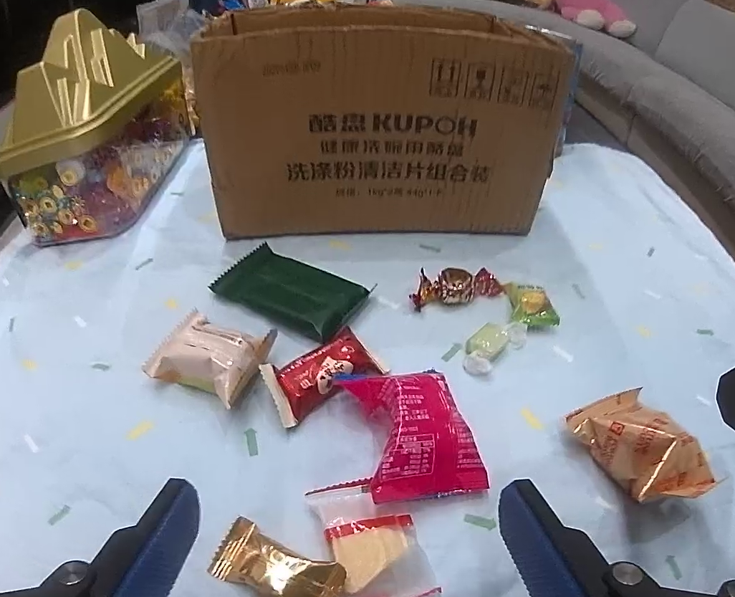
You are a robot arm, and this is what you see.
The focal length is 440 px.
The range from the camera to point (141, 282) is 284 millimetres.
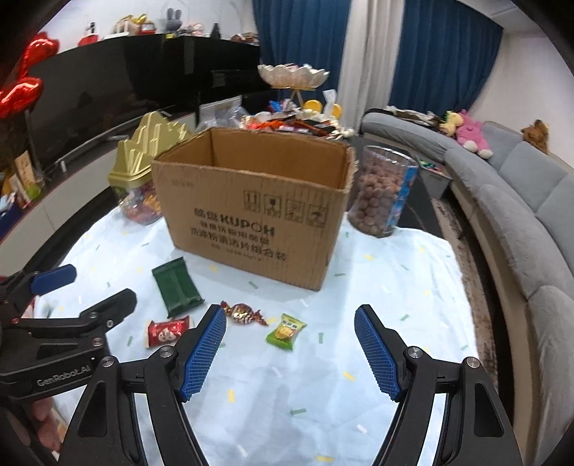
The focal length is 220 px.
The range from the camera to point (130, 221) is 358 millimetres.
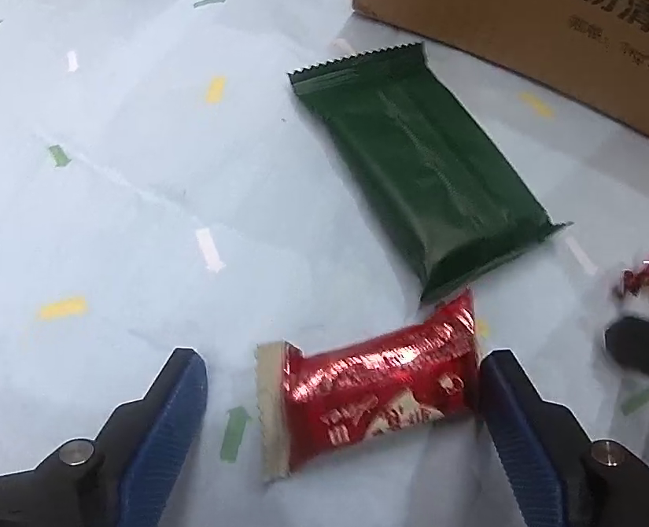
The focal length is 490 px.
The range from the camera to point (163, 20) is 181 millimetres.
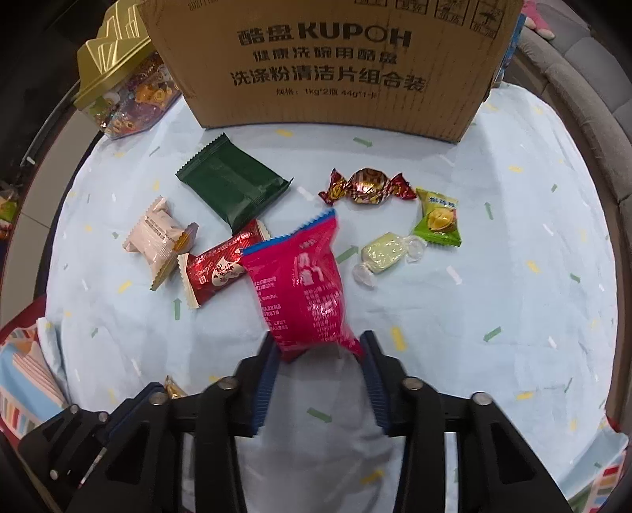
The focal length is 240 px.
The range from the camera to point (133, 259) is 157 millimetres.
